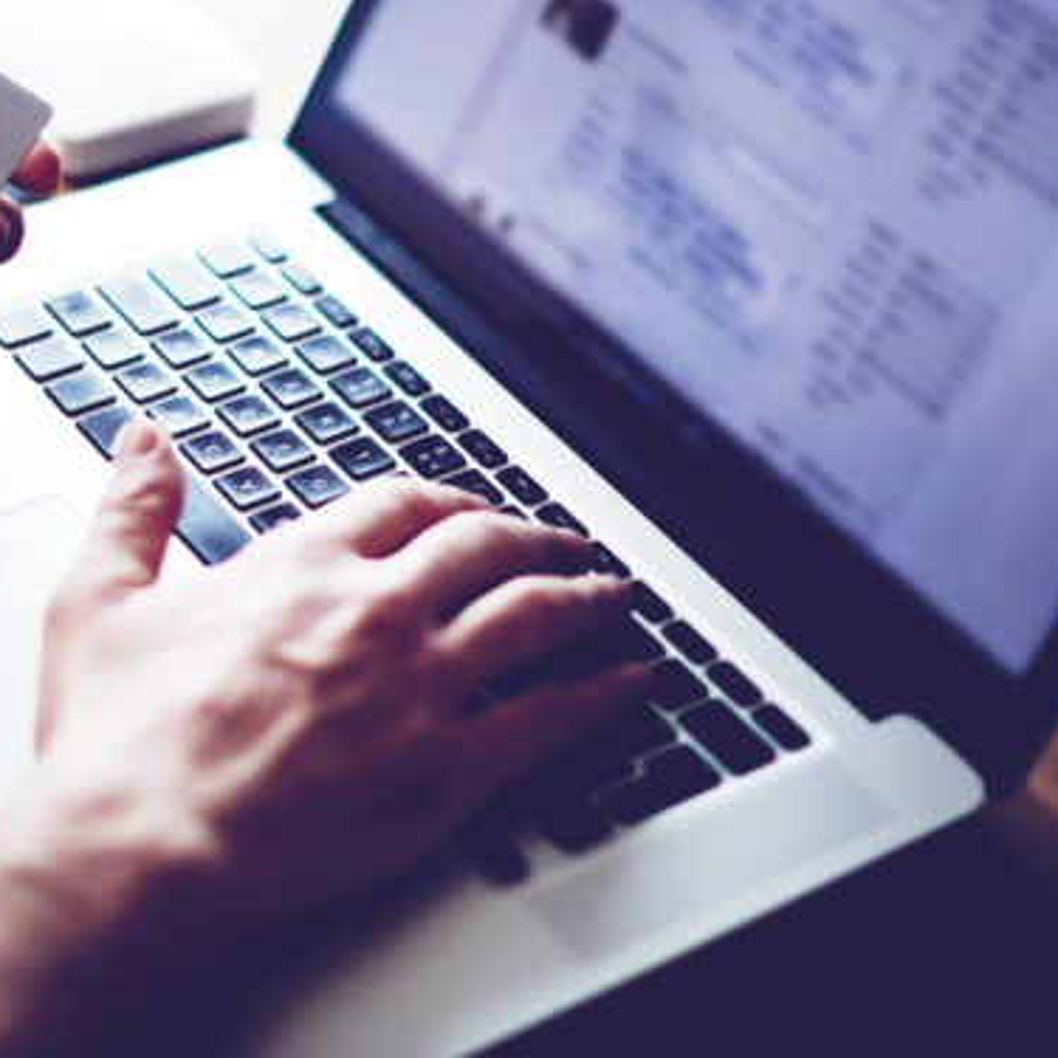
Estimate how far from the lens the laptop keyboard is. 80.2 centimetres
